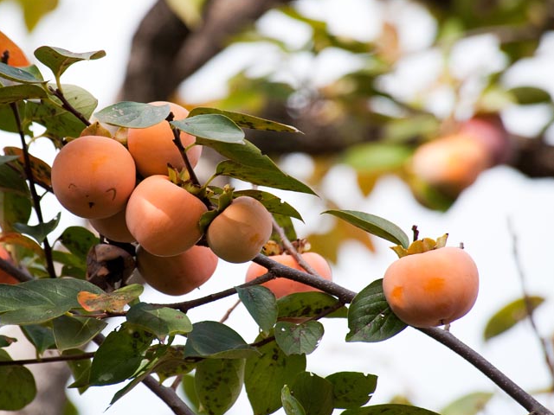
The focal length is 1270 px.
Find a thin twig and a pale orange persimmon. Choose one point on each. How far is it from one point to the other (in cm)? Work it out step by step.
Thin twig: pixel (533, 322), depth ≈ 108.5 cm
Pale orange persimmon: pixel (432, 286), depth ≈ 79.8 cm
Offset across the image ≈ 15.2 cm
Depth offset = 108.5 - 79.8 = 28.7 cm
Distance = √(offset across the image² + depth offset²) = √(15.2² + 28.7²) = 32.5 cm
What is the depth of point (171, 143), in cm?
84.4
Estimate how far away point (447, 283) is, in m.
0.802
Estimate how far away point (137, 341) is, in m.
0.827
